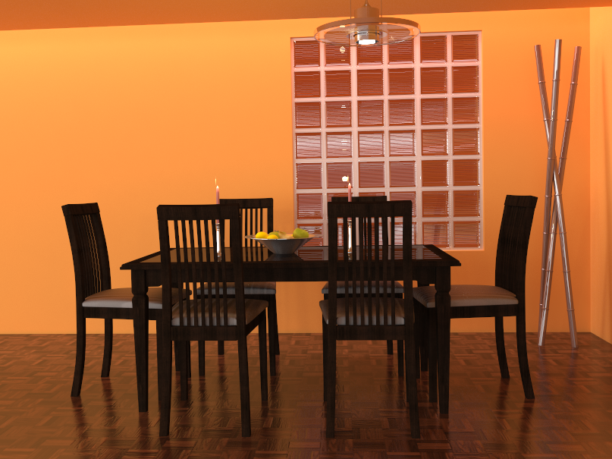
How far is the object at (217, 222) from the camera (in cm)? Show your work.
Edge pixels: (216, 179), (217, 254)
True size ≈ 31.1 cm
Size in pixels = √((217 - 216)² + (254 - 179)²) = 75 px
Focal length ≈ 670 px
Distance from the camera = focal length · true size / size in pixels = 670 · 31.1 / 75 = 277.8 cm
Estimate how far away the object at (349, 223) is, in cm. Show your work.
Edge pixels: (349, 181), (349, 251)
True size ≈ 29.1 cm
Size in pixels = 251 - 181 = 70 px
Distance from the camera = focal length · true size / size in pixels = 670 · 29.1 / 70 = 278.5 cm
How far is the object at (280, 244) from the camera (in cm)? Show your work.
Edge pixels: (252, 239), (317, 238)
True size ≈ 27.3 cm
Size in pixels = √((317 - 252)² + (239 - 238)²) = 65 px
Distance from the camera = focal length · true size / size in pixels = 670 · 27.3 / 65 = 281.4 cm
